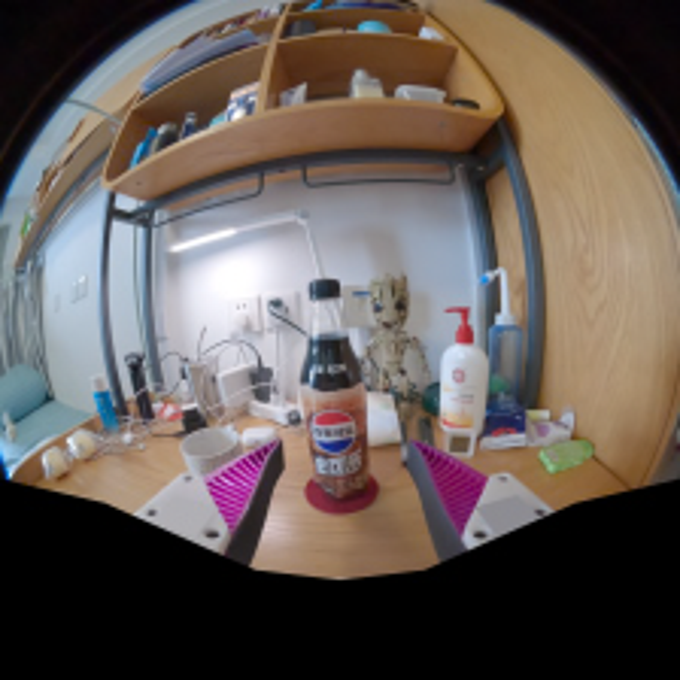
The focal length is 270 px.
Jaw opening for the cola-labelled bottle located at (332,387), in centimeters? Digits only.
5.5
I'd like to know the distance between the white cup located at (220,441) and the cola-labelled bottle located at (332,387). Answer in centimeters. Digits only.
21.3
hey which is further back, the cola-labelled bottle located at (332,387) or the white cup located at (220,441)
white cup
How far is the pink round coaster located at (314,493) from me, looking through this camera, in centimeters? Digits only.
28.2
